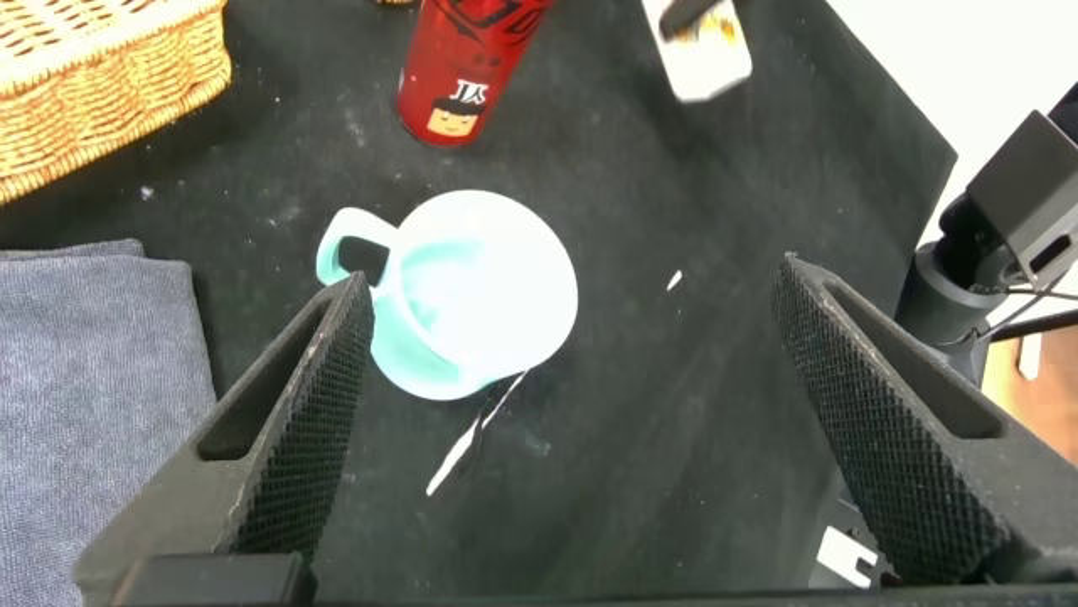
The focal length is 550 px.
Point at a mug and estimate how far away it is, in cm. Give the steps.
Pixel: (472, 295)
Endpoints: (417, 206), (492, 381)
Apparent span = sqrt((492 - 417)^2 + (381 - 206)^2) = 190 px
True span ≈ 7.5 cm
Distance from the camera = focal length * true span / apparent span = 550 * 7.5 / 190 = 21.7 cm
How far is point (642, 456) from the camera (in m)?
0.33
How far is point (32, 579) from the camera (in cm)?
18.7
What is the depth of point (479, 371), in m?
0.21
